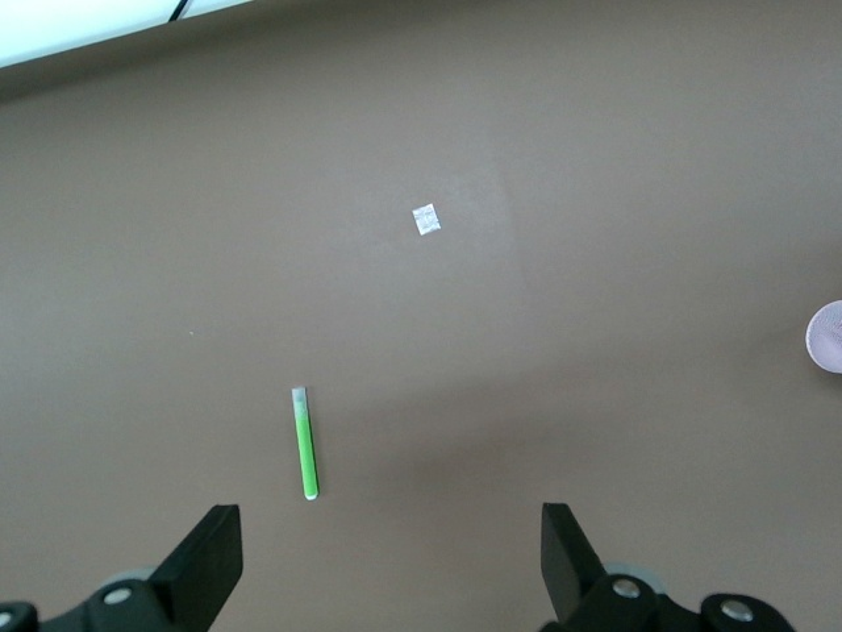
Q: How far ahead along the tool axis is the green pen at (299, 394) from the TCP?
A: Approximately 42.2 cm.
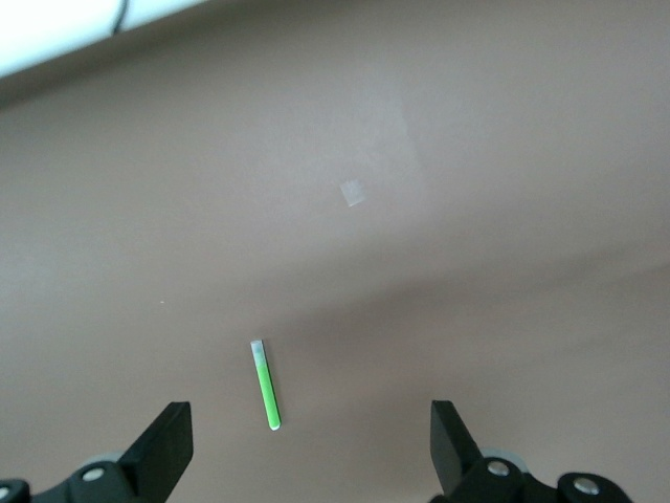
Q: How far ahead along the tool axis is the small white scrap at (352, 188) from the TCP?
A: Approximately 37.7 cm.
